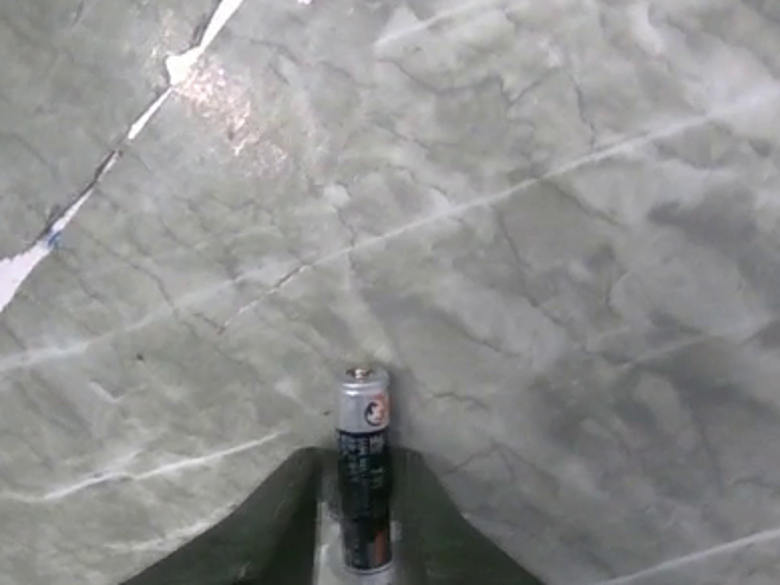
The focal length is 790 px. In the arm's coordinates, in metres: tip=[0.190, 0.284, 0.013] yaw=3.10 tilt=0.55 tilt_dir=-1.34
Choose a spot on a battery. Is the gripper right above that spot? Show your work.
Battery: pixel (362, 423)
Going straight down, the gripper lands at: (356, 467)
Offset right in the image ≈ 0.002 m
Offset up in the image ≈ 0.011 m
Image right, in the arm's axes = (cos(yaw), sin(yaw)) = (cos(3.10), sin(3.10)) = (-0.999, 0.042)
Image up, in the arm's axes = (-sin(yaw), cos(yaw)) = (-0.042, -0.999)
Move = offset right * image right + offset up * image up = 0.002 * (-0.999, 0.042) + 0.011 * (-0.042, -0.999) = (-0.002, -0.011) m
Target = tip + move = (0.190, 0.284) + (-0.002, -0.011) = (0.188, 0.273) m
Distance to move = sqrt((-0.002)^2 + (-0.011)^2) = 0.011 m
Lined up (within 0.02 m)? 0.011 < 0.02, so yes
